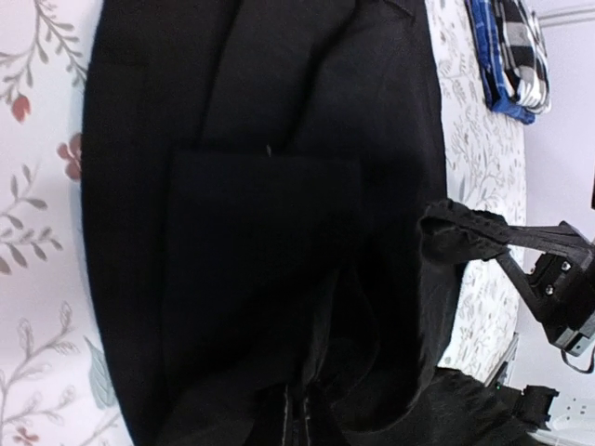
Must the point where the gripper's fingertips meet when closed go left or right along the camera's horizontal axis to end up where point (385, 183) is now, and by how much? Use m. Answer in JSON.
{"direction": "right", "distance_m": 0.056}

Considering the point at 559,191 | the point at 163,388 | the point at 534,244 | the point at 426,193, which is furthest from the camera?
the point at 559,191

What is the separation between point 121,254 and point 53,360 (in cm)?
5.5

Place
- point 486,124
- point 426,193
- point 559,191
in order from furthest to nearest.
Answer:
point 559,191 > point 486,124 > point 426,193

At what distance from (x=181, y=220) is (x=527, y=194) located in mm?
697

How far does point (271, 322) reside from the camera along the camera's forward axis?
0.460 ft

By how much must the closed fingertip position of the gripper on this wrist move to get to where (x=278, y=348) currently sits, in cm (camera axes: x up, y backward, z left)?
(-0.3, -3.2, 0.7)

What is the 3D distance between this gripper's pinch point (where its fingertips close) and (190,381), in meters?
0.06

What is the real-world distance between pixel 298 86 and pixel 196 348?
0.13 m

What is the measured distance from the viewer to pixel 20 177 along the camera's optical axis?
8.4 cm

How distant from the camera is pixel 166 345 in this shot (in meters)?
0.12

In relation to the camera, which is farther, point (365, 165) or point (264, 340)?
point (365, 165)

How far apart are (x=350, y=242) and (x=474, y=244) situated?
0.09m

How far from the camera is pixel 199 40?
0.376 feet

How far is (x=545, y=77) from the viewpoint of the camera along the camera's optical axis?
14.09 inches

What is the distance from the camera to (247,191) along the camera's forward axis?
131 mm

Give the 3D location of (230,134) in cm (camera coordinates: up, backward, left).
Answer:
(3.5, -12.6, 2.7)

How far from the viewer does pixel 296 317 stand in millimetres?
138

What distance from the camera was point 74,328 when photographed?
99 millimetres

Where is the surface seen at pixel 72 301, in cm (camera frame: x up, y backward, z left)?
(-3.2, -9.8, 8.5)

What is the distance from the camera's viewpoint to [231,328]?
0.13m

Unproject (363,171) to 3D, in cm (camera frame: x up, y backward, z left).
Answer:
(2.7, -17.5, -3.9)

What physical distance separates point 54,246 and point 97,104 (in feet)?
0.18

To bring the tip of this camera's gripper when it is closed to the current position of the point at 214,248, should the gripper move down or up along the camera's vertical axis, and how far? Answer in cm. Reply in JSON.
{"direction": "up", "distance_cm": 4.0}

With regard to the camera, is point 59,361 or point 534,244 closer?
point 59,361

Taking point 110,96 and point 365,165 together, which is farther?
point 365,165

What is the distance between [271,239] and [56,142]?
100mm
